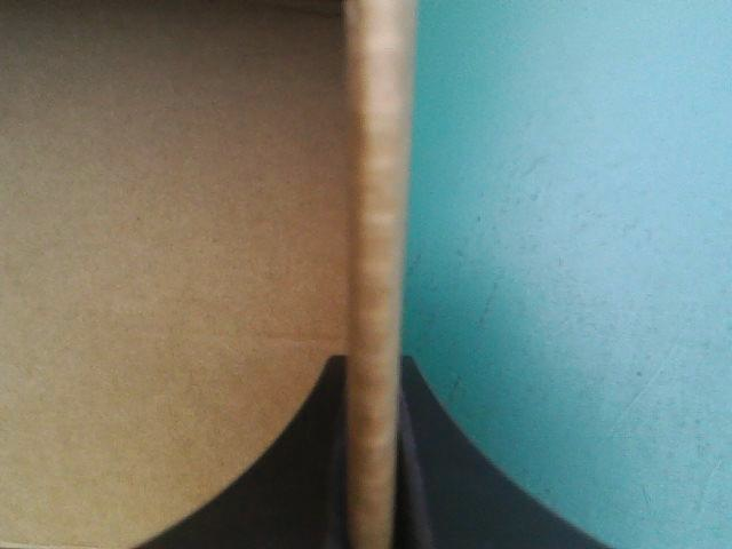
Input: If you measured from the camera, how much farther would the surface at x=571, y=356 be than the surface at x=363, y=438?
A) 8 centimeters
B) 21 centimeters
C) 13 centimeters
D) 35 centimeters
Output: B)
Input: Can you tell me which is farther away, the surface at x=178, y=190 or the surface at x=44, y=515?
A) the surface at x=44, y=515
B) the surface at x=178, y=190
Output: A)
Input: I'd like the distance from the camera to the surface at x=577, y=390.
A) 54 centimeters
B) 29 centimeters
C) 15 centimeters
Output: B)
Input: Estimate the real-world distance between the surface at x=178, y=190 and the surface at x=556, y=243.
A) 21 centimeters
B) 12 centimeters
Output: A)
